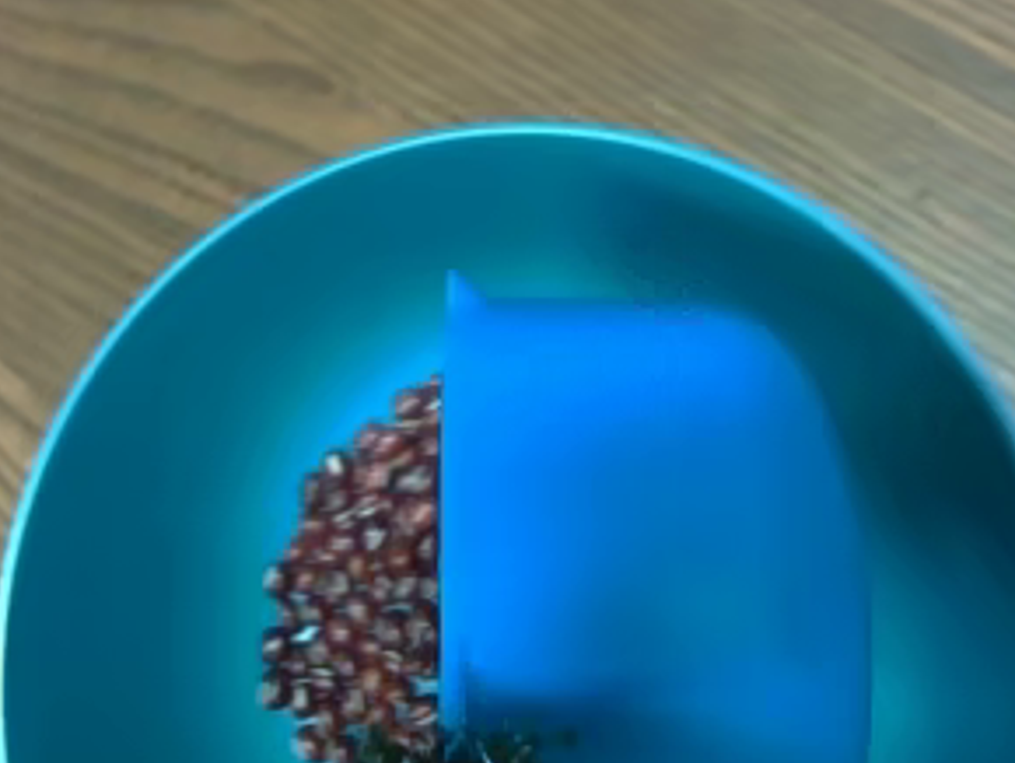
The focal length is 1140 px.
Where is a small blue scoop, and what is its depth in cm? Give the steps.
Pixel: (652, 572)
Edges: (446, 603), (866, 603)
Apparent size = 866 - 446 = 420 px
Actual size ~ 4.3 cm
Distance from the camera = focal length * actual size / apparent size = 1140 * 4.3 / 420 = 11.7 cm
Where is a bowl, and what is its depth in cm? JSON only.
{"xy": [271, 341], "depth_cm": 21.7}
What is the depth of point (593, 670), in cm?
11.3
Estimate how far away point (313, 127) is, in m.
0.31
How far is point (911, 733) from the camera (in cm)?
19.2
